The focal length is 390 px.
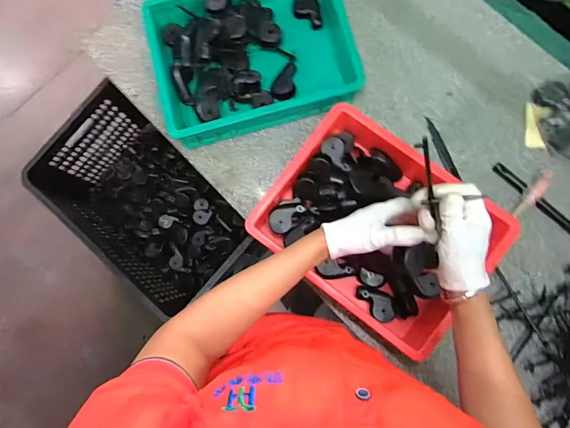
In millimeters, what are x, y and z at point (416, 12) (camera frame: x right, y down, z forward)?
(237, -368, 742)

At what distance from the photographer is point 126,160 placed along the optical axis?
113.6 cm

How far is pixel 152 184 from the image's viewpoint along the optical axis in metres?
1.044

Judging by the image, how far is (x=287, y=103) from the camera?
67.7 centimetres

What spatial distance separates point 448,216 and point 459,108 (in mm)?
341

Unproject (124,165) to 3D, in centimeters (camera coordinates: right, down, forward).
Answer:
(-48.2, -14.5, 112.6)

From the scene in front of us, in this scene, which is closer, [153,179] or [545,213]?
[545,213]

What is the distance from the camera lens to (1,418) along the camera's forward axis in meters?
1.357

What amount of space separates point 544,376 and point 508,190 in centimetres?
29.6

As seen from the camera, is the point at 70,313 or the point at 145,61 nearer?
the point at 145,61

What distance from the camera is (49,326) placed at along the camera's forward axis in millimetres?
1462

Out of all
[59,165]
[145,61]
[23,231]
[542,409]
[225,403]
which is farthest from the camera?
[23,231]

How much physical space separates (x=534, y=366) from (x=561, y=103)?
0.430 m

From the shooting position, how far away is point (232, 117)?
2.225 feet

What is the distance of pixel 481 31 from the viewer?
28.79 inches

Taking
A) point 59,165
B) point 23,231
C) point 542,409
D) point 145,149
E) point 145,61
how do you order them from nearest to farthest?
point 542,409 < point 145,61 < point 59,165 < point 145,149 < point 23,231

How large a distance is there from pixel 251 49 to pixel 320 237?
1.373 feet

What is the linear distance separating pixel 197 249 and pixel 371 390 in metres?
0.746

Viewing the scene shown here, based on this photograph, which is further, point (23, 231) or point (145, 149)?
point (23, 231)

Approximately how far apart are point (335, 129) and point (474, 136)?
240 mm

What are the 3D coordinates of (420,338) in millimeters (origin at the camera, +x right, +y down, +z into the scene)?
(212, 197, 629)

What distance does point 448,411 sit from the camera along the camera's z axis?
33.0cm

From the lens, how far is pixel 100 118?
0.973m
